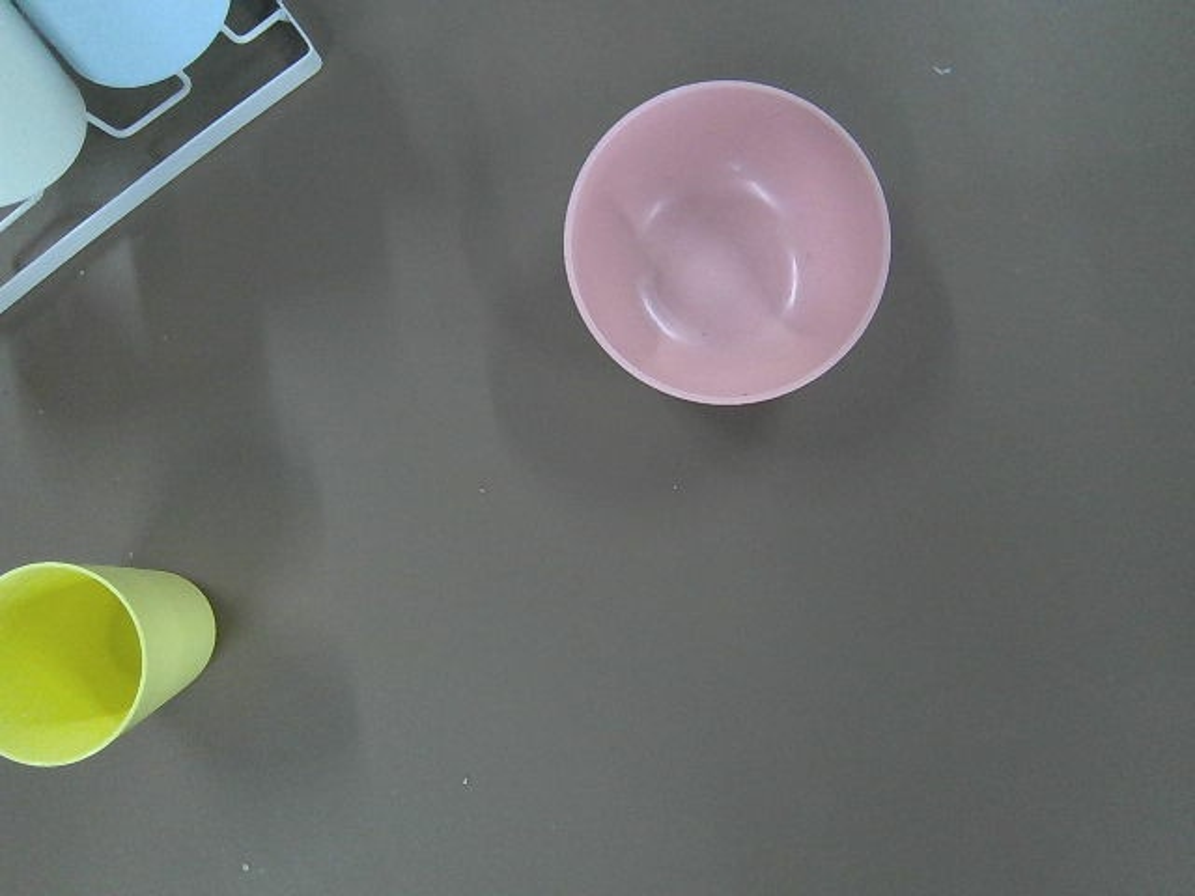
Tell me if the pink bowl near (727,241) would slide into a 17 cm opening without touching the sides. yes
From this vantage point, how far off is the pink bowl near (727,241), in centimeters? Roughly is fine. 41 cm
